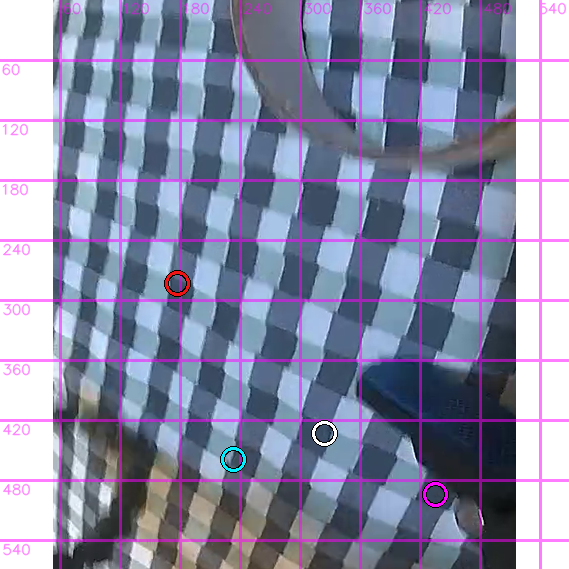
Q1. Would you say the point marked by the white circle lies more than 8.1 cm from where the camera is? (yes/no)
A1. Yes

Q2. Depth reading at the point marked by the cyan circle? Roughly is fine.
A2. 16 cm

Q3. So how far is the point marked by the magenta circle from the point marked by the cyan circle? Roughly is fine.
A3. 6 cm

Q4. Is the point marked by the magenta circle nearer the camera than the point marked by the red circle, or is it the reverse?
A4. The point marked by the magenta circle

